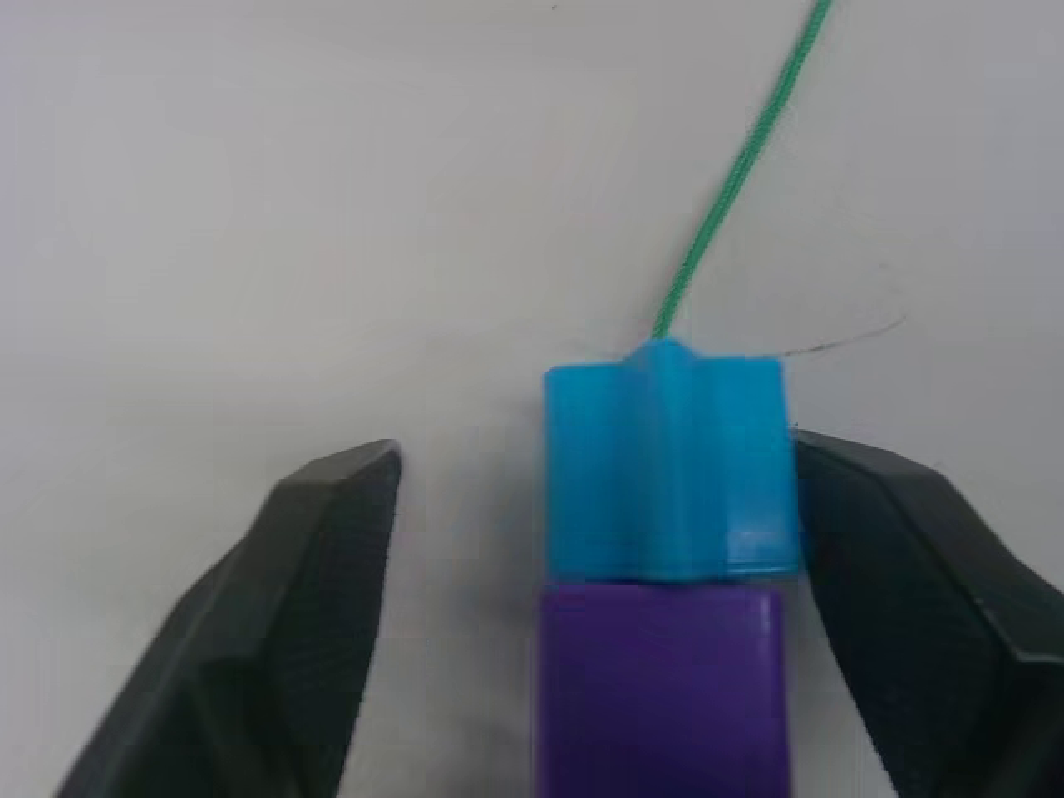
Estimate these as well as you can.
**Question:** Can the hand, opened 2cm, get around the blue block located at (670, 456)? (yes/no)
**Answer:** No.

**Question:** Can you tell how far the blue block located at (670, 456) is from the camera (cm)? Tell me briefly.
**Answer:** It's roughly 7.6cm from the lens.

